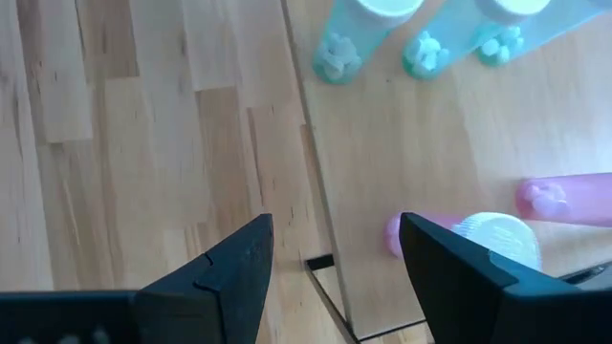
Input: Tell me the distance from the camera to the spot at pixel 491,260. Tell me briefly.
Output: Looks like 0.070 metres.
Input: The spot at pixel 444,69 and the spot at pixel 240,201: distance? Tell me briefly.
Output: Somewhere around 0.199 metres.
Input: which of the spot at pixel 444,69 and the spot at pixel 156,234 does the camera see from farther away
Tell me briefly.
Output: Probably the spot at pixel 156,234.
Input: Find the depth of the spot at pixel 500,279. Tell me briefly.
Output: Close to 0.062 metres.
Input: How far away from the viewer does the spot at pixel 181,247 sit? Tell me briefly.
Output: Roughly 0.271 metres.
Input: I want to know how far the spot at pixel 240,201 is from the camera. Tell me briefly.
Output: The depth is 0.284 metres.
